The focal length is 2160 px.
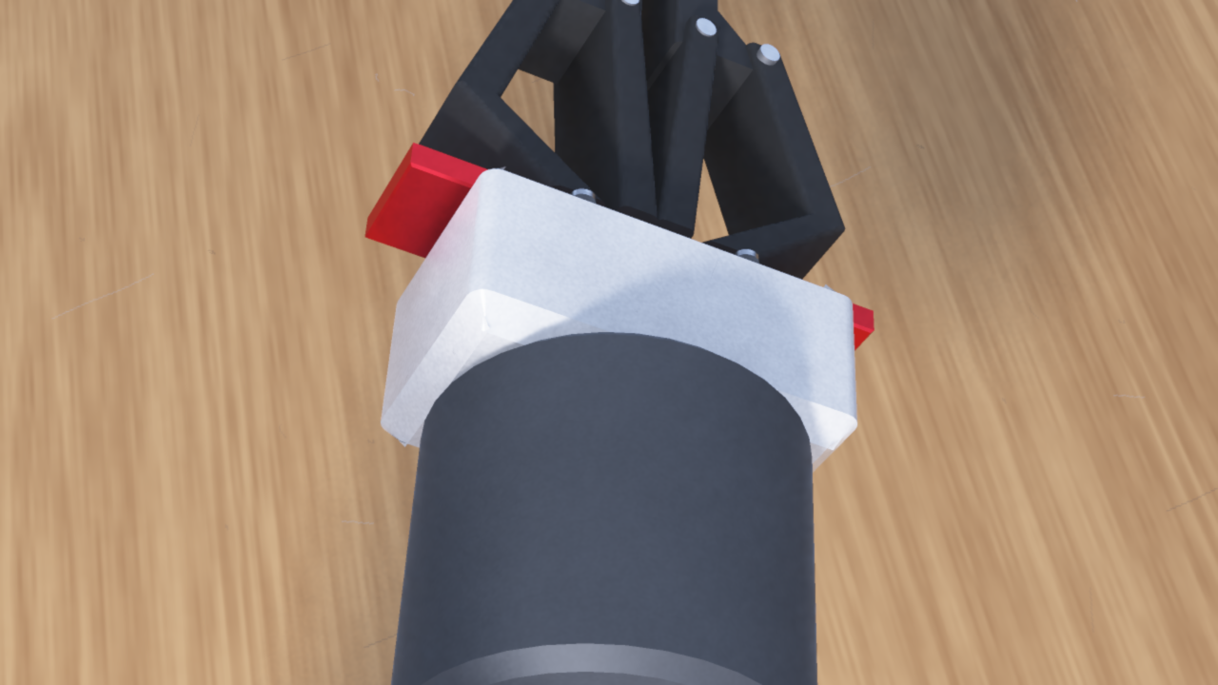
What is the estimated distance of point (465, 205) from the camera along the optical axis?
38.6cm

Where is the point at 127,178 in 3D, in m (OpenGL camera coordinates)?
(-0.184, 0.063, -0.829)

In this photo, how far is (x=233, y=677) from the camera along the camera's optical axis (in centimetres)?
69.7

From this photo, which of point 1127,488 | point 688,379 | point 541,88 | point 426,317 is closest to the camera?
point 688,379

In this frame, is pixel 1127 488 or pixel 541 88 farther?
pixel 541 88

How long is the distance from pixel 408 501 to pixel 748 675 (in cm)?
42.1

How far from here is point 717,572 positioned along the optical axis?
33.5 cm

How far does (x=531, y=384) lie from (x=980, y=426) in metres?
0.425

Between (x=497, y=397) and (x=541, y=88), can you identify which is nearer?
(x=497, y=397)

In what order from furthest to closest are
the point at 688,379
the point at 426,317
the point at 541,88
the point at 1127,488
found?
the point at 541,88
the point at 1127,488
the point at 426,317
the point at 688,379

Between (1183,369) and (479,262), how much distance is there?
462 millimetres

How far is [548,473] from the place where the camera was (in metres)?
0.343

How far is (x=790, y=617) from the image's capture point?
0.343 meters

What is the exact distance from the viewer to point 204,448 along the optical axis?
0.752 metres

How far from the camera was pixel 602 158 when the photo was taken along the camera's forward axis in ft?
1.373

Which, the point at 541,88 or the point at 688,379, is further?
the point at 541,88

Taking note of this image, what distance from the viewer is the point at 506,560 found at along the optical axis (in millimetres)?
335

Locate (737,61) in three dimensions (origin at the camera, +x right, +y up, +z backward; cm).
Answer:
(2.7, 5.8, -44.8)

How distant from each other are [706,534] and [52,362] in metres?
0.488

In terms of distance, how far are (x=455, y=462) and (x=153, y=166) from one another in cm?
50.7

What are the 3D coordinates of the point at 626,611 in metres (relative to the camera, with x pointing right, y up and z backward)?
(0.003, -0.040, -0.325)

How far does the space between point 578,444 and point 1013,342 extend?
18.06 inches

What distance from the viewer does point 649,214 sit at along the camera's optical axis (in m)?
0.405
